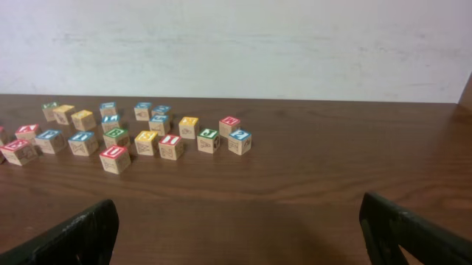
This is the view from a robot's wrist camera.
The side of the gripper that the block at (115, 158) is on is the left.
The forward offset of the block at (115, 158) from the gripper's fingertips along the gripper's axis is 9.1 inches.
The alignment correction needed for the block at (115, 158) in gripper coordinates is 6.9 inches to the left and 4.4 inches down.
